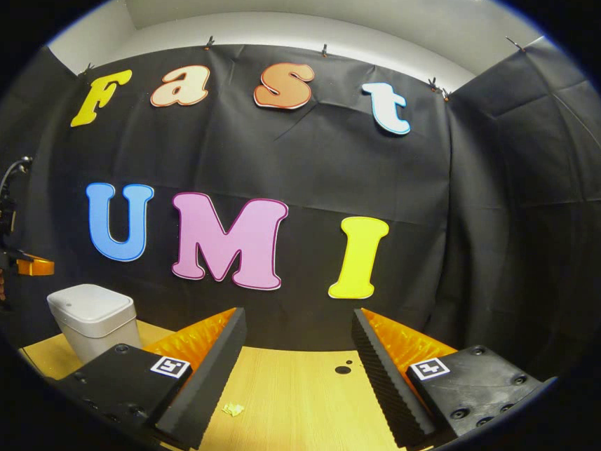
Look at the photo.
The nearer to the camera, of the point at x=416, y=289 and the point at x=212, y=144, is the point at x=212, y=144.
The estimated distance from the point at x=416, y=289 to the point at x=340, y=247 is 41.0cm.
Relative to the camera, the point at x=188, y=305 sits at a depth of 70.8cm.
Along the camera's viewing axis, the point at x=340, y=247 is 75.8cm out.
The point at x=155, y=85 lies at roughly 53.8cm from the camera.
The camera depth at the point at x=238, y=273 is 71.8cm.
The camera depth at the point at x=447, y=133 is 82.7cm.
